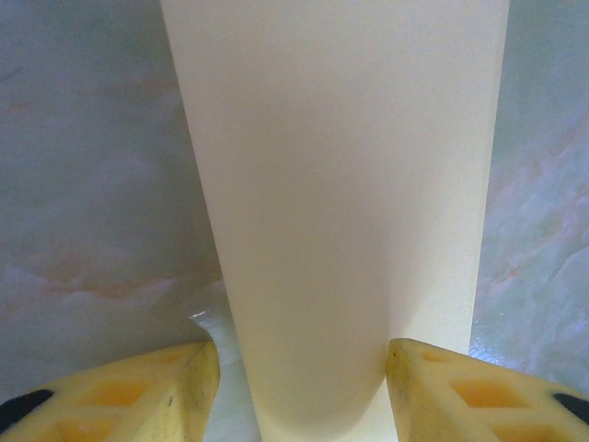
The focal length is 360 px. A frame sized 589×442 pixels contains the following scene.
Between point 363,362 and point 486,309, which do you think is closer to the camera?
point 363,362

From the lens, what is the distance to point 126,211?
72 mm

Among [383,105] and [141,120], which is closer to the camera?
[141,120]

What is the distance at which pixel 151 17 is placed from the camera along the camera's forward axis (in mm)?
63

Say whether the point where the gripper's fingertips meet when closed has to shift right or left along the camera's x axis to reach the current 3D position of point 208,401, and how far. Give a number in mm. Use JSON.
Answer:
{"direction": "left", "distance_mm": 23}

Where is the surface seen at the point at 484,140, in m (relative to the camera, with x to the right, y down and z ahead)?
(0.058, -0.024, 0.109)

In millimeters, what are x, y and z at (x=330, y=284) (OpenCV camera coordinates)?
(10, 18, 102)

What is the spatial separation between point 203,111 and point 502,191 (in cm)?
10.2

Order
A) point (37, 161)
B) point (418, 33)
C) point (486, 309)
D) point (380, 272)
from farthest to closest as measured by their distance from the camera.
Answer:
1. point (486, 309)
2. point (380, 272)
3. point (418, 33)
4. point (37, 161)

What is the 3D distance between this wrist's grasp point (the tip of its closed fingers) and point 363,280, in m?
0.025

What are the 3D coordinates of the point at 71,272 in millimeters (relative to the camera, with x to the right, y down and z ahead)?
(-44, 10, 71)

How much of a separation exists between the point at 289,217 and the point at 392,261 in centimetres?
4.0

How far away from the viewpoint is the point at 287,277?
3.72 inches

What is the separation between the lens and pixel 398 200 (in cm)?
10.2

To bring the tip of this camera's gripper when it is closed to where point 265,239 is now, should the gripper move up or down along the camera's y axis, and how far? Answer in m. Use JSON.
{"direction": "up", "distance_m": 0.025}

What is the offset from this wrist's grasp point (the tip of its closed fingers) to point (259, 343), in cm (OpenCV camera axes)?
(-1.1, 0.3, 0.2)

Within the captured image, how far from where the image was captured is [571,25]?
109 millimetres

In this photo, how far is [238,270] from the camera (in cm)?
8.7

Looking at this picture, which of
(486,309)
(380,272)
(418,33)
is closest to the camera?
(418,33)

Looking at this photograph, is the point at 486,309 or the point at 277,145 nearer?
the point at 277,145

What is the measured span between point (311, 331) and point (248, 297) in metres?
0.025

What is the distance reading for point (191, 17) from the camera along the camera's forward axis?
0.215ft

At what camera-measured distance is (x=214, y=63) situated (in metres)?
0.070

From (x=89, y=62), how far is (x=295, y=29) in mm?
40

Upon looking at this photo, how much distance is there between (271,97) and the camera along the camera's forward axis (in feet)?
0.252

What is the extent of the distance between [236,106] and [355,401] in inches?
4.11

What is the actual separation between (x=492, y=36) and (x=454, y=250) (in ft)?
0.211
